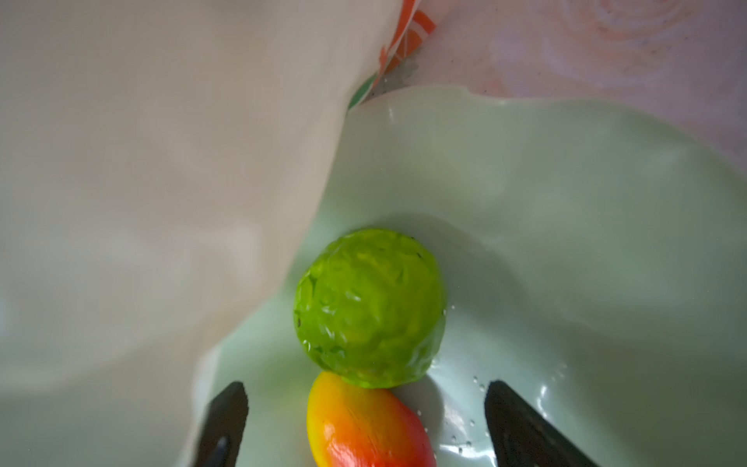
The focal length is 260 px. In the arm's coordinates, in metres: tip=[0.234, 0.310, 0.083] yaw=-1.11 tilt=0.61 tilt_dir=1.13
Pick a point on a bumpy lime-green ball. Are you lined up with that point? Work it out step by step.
Bumpy lime-green ball: pixel (370, 308)
Going straight down, the gripper lands at: (373, 382)
Error right in the image ≈ 0.002 m
Error up in the image ≈ 0.029 m
Image right, in the arm's axes = (cos(yaw), sin(yaw)) = (cos(-1.11), sin(-1.11)) = (0.445, -0.896)
Image up, in the arm's axes = (-sin(yaw), cos(yaw)) = (0.896, 0.445)
Move = error right × image right + error up × image up = 0.002 × (0.445, -0.896) + 0.029 × (0.896, 0.445) = (0.027, 0.011) m
Goal = tip + move = (0.234, 0.310) + (0.027, 0.011) = (0.261, 0.321) m
Distance to move = √(0.027² + 0.011²) = 0.029 m
Lined up (within 0.02 m)? 0.029 ≥ 0.02, so no
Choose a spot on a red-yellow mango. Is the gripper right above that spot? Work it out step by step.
Red-yellow mango: pixel (364, 424)
Going straight down, the gripper lands at: (373, 382)
Error right in the image ≈ -0.012 m
Error up in the image ≈ -0.031 m
Image right, in the arm's axes = (cos(yaw), sin(yaw)) = (cos(-1.11), sin(-1.11)) = (0.445, -0.896)
Image up, in the arm's axes = (-sin(yaw), cos(yaw)) = (0.896, 0.445)
Move = error right × image right + error up × image up = -0.012 × (0.445, -0.896) + (-0.031) × (0.896, 0.445) = (-0.033, -0.003) m
Goal = tip + move = (0.234, 0.310) + (-0.033, -0.003) = (0.201, 0.307) m
Distance to move = √((-0.033)² + (-0.003)²) = 0.033 m
Lined up (within 0.02 m)? 0.033 ≥ 0.02, so no
